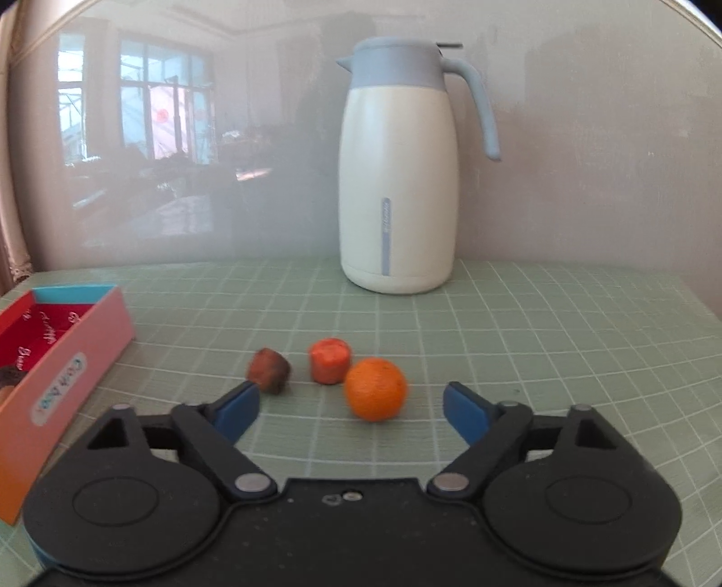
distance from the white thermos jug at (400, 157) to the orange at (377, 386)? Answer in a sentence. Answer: The direct distance between the white thermos jug at (400, 157) and the orange at (377, 386) works out to 0.208 metres.
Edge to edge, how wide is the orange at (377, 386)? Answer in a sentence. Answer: From the image, the width of the orange at (377, 386) is estimated at 0.037 metres.
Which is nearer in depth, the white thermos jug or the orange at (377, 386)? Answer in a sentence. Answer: Of the orange at (377, 386) and the white thermos jug, the one nearer the lens is the orange.
